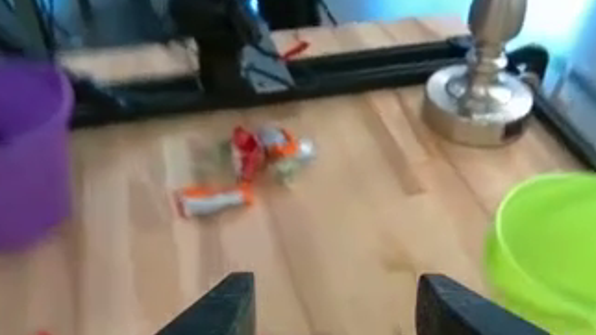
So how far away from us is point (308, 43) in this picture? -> 0.822 m
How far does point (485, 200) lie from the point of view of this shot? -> 0.624 m
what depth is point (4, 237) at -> 0.544 m
